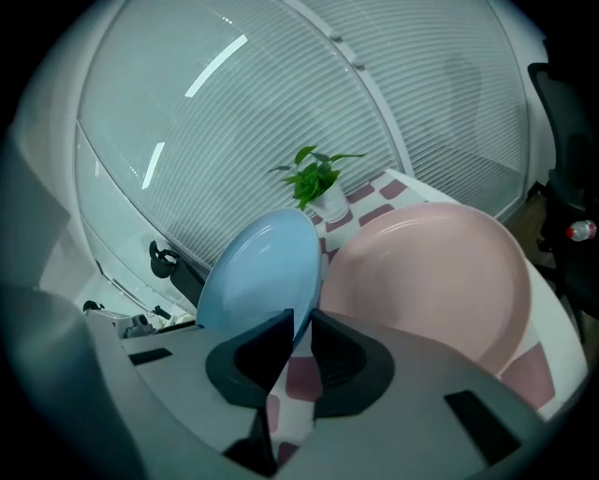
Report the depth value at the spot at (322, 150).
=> About 41 centimeters.
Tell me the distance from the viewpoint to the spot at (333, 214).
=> About 37 centimeters.
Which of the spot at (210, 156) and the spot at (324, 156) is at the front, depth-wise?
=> The spot at (324, 156).
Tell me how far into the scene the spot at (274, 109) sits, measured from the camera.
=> About 34 centimeters.
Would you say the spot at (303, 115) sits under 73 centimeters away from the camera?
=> Yes.
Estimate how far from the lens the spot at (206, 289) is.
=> About 22 centimeters.
